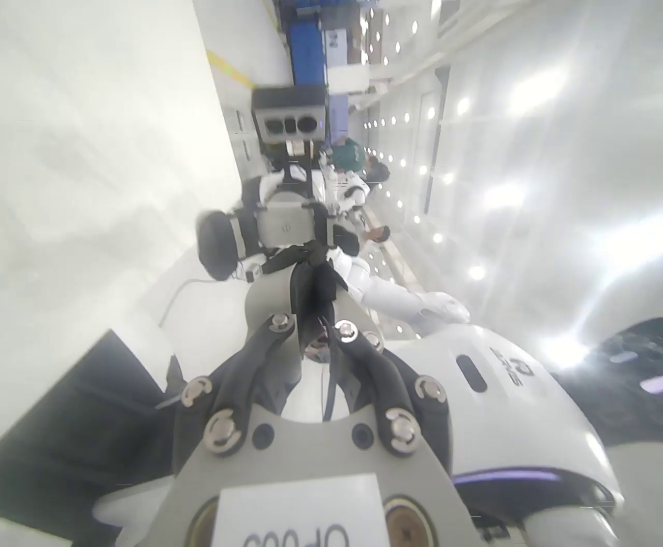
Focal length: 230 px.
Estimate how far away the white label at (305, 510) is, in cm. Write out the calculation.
Real span ~ 3.3 cm
Opposite edges: (218, 510), (383, 510)
Span in pixels = 383 - 218 = 165 px
Distance from the camera = focal length * real span / span in pixels = 230 * 3.3 / 165 = 4.6 cm
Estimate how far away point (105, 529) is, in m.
0.52
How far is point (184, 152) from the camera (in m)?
0.42
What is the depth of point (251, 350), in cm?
7.9
